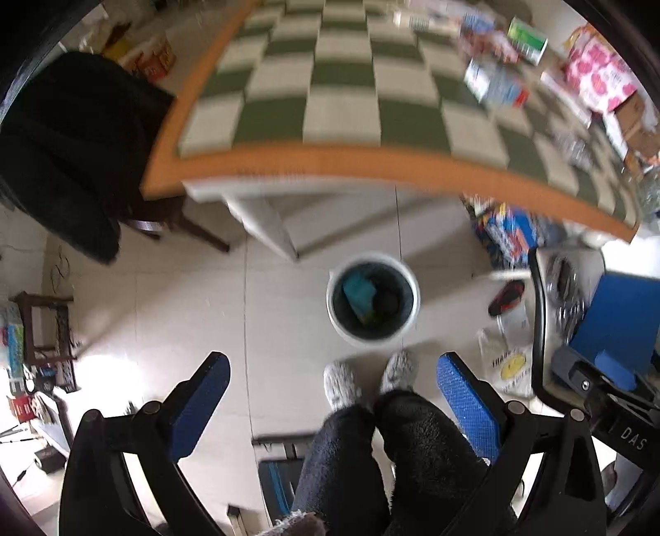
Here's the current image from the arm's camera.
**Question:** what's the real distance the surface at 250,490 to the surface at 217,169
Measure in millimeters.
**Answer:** 1262 millimeters.

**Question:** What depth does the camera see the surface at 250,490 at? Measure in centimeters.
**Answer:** 81.5 centimeters.

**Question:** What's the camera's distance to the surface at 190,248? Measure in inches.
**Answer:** 37.0 inches.

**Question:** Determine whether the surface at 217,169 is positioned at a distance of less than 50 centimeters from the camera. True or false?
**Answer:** True.

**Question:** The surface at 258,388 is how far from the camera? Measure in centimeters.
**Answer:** 87.6 centimeters.

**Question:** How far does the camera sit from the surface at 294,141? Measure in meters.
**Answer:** 0.209 meters.

